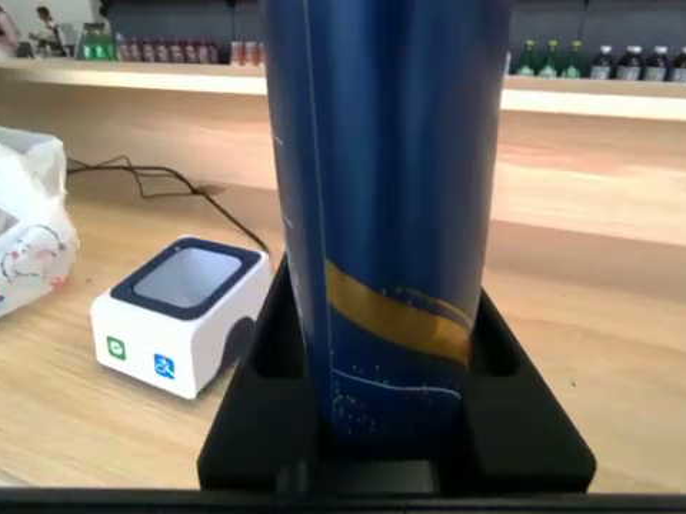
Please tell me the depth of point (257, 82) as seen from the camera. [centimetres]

53.8 centimetres

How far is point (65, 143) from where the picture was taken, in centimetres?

81.8 centimetres

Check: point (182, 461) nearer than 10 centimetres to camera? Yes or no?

No

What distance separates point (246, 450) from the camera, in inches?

2.6 inches

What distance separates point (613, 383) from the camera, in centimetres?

34.4 centimetres

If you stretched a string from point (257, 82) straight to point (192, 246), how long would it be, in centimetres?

24.7 centimetres

